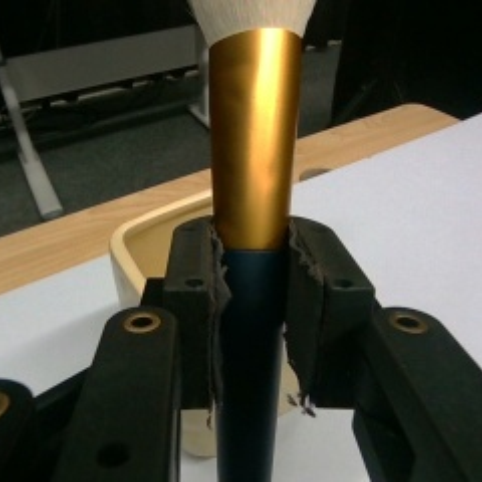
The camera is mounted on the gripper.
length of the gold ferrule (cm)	4.3
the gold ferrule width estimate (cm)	1.7
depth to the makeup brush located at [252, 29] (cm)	8.3
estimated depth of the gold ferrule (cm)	8.2
